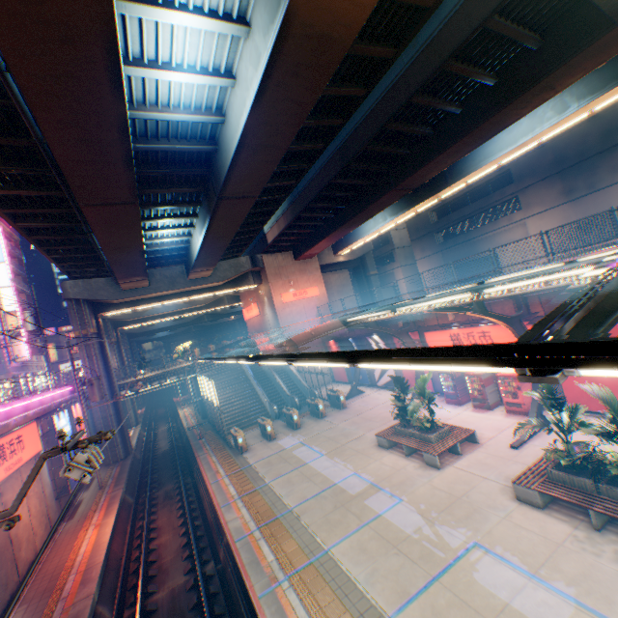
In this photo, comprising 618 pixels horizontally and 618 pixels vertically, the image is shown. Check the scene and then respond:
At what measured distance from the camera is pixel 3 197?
43.4ft

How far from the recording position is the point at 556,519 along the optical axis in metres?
8.67

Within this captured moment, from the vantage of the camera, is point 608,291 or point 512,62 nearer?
point 608,291

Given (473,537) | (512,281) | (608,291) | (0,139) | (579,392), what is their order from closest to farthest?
1. (608,291)
2. (512,281)
3. (473,537)
4. (0,139)
5. (579,392)

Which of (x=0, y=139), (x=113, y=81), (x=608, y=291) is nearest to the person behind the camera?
(x=608, y=291)

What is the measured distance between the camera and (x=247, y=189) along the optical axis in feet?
47.8

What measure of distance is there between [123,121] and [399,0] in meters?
8.47

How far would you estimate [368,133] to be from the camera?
15859mm

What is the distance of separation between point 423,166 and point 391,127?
333cm

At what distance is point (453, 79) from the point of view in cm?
1316

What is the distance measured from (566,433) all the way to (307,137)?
1512 cm

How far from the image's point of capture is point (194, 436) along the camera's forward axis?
26.7 m

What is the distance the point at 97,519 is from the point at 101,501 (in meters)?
2.50

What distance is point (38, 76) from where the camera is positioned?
6.78m

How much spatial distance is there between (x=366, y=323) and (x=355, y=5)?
14.6m

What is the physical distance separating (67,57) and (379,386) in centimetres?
2587

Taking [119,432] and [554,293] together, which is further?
[119,432]

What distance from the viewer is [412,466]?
43.3ft

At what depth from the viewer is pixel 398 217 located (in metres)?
27.0

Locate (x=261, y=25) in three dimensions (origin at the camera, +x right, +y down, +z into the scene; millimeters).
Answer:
(-1204, -7140, 7785)

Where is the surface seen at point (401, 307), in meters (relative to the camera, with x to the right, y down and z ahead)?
(2.26, -0.04, 7.56)

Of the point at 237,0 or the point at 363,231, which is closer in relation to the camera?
the point at 237,0

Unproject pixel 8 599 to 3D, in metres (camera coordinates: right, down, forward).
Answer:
(-10.61, 10.23, 10.90)
